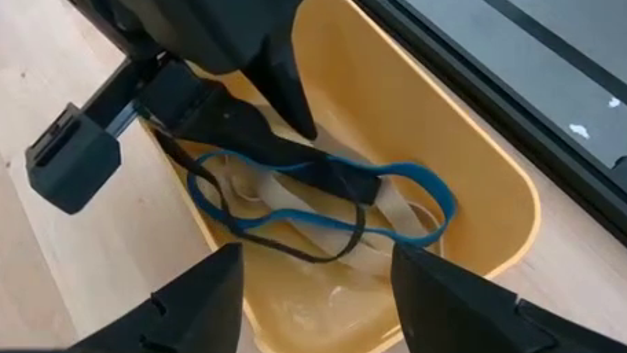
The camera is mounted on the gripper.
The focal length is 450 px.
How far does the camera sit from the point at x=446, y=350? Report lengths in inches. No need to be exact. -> 3
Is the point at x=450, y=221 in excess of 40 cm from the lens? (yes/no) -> no
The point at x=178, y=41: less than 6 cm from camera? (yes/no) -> no
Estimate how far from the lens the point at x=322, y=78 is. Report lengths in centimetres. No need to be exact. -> 32
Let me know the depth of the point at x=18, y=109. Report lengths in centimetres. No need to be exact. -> 31
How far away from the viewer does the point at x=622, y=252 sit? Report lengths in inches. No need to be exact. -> 11
